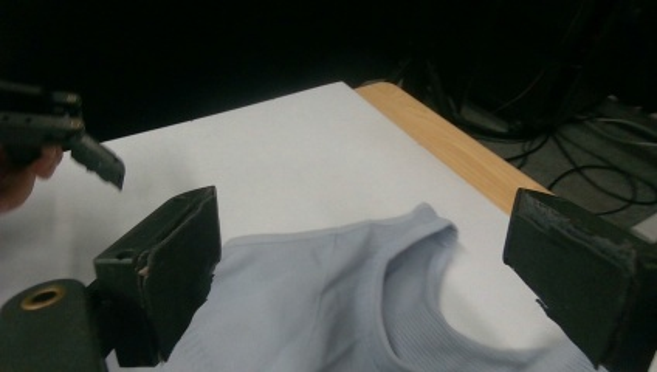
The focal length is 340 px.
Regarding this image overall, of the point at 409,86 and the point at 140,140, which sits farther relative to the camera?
the point at 409,86

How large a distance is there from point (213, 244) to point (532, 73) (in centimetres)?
155.6

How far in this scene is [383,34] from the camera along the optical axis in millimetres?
1124

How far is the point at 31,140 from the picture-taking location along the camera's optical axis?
207 millimetres

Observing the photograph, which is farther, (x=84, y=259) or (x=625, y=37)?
(x=625, y=37)

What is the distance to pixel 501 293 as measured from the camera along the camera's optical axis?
0.289 metres

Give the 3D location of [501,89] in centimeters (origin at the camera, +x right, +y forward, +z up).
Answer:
(74.0, 143.1, 41.2)

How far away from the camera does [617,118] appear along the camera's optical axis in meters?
1.710

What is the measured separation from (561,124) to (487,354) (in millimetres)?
1811

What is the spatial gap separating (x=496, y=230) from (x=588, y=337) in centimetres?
29.7

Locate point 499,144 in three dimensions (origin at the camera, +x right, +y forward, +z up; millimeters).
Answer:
(787, 1539, 186)

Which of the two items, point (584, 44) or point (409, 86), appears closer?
point (584, 44)

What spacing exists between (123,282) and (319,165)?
0.356 m

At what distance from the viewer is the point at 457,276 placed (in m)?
0.301

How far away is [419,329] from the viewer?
25.3 cm

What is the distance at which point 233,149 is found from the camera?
432 millimetres

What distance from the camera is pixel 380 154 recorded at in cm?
42.9

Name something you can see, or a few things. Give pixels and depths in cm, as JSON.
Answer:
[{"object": "neckline", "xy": [403, 303], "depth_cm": 26.8}]
